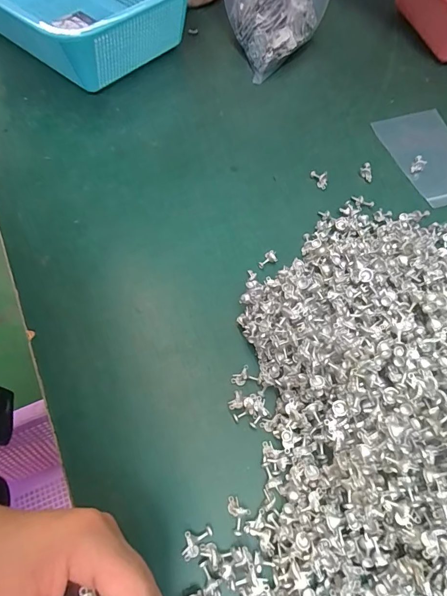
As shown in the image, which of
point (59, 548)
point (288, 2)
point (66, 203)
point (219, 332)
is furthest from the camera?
point (288, 2)

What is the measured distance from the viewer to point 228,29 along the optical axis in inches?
17.75

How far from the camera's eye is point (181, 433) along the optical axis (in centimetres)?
24.1

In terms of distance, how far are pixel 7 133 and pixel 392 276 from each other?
0.374m

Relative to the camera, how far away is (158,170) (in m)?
0.355

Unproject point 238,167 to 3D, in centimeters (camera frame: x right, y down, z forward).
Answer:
(1.5, -12.7, 36.5)

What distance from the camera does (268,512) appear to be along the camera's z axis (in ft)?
0.708

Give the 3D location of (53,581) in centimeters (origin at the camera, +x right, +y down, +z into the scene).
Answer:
(-6.9, 11.7, 15.1)

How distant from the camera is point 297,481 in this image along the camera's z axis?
8.58 inches

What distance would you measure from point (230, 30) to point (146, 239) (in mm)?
305

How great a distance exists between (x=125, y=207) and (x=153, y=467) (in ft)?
0.718

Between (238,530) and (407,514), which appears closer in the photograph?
(407,514)

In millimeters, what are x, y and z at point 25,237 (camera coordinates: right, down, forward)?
(-162, -49, 311)

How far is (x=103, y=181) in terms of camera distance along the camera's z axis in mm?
347

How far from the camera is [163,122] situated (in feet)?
1.282

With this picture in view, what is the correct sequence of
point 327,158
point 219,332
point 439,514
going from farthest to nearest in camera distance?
point 327,158
point 219,332
point 439,514

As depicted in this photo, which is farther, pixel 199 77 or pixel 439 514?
pixel 199 77

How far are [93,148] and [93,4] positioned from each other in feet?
0.814

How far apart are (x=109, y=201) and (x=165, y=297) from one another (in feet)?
0.367

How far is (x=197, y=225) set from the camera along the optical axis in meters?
0.326

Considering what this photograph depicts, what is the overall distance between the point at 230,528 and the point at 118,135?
1.155ft

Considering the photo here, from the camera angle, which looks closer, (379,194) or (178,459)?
(178,459)

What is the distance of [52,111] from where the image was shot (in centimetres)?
38.2
